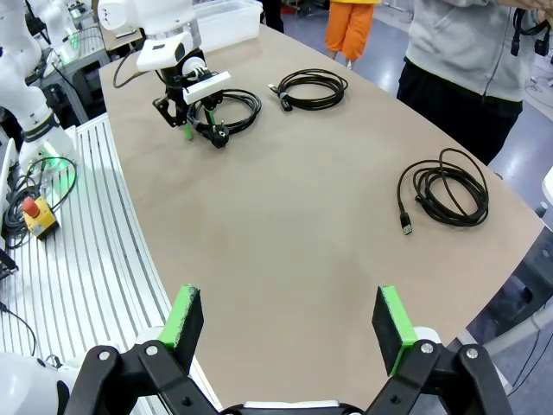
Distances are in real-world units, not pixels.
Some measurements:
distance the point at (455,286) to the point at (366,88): 19.6 inches.
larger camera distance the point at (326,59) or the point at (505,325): The point at (505,325).
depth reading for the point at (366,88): 26.7 inches.
